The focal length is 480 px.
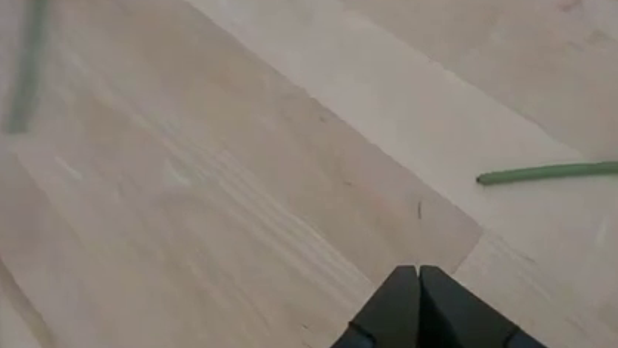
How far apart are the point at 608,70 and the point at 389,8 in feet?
0.34

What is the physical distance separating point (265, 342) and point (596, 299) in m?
0.14

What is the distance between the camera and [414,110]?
0.22 m

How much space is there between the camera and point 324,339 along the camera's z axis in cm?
21.0

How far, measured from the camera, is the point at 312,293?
0.714ft

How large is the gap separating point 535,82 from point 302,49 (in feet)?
0.38

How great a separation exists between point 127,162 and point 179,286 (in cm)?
8.0

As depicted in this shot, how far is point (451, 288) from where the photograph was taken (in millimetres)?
88

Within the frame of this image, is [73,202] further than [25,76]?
No

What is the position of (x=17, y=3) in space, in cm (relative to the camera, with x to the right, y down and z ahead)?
(-19.7, -11.5, 36.2)

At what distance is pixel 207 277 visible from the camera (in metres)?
0.24

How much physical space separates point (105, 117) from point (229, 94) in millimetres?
84

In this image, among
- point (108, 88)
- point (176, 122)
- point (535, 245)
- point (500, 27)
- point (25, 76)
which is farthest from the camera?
point (25, 76)

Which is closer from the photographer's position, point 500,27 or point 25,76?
point 500,27

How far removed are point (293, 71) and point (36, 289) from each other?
19.3 cm

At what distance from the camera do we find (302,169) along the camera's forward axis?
235mm

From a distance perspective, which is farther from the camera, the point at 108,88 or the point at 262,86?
the point at 108,88

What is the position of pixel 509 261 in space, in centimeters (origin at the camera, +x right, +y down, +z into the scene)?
(8.1, 3.5, 18.4)

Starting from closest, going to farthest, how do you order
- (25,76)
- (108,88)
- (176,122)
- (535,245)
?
(535,245)
(176,122)
(108,88)
(25,76)

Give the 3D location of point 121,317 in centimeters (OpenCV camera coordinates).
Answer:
(-9.6, 7.5, 26.1)

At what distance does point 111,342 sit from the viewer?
0.26 metres

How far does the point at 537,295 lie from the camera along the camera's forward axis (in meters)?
0.18

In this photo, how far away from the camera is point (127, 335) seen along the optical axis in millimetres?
257
